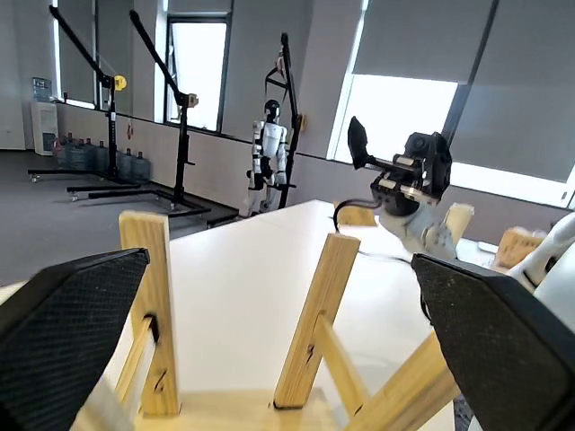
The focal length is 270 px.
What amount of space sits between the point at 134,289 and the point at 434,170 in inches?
11.37

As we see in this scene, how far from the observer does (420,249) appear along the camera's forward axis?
39.3 cm

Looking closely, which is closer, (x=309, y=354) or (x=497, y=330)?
(x=497, y=330)

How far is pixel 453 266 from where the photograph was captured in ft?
0.250

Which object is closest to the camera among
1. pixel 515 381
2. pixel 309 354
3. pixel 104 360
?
pixel 515 381

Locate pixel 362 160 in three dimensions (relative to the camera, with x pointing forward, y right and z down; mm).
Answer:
(339, 94, -94)

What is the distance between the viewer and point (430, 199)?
0.291 meters

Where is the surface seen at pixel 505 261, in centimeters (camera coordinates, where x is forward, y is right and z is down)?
(101.6, 81.1, 9.8)

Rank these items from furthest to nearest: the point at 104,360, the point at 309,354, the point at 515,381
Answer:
the point at 309,354
the point at 104,360
the point at 515,381

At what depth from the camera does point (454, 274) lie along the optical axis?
7.5 cm

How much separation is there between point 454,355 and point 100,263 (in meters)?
0.099

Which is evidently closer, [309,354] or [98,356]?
[98,356]

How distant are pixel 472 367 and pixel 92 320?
0.096 meters

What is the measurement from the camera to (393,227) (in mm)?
364

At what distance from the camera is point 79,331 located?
6.6 centimetres

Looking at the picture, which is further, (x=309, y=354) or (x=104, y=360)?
(x=309, y=354)

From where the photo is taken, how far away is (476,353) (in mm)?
66

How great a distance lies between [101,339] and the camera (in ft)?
0.242

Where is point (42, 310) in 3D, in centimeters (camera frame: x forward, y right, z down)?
(5.5, -4.9, 1.5)

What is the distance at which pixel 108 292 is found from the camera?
77 mm

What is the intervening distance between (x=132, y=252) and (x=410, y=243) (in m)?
0.374

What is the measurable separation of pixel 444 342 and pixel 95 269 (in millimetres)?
99

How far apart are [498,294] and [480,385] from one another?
2.3 cm
